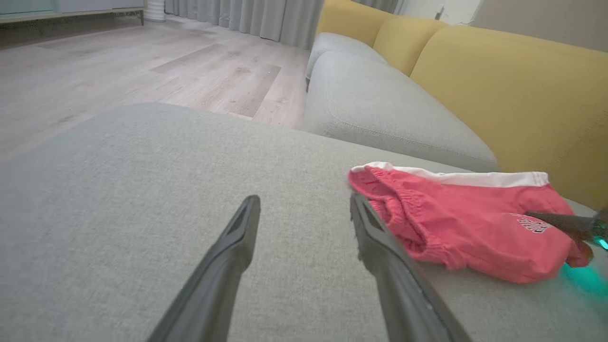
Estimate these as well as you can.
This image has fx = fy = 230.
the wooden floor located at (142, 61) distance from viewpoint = 151.4 centimetres
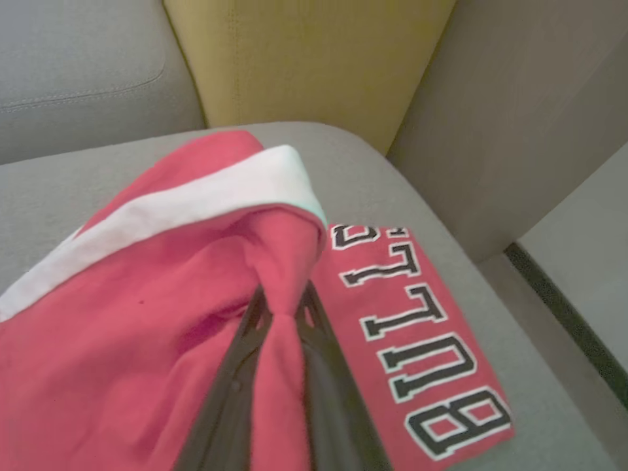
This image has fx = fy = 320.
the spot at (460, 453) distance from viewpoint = 16.1 centimetres
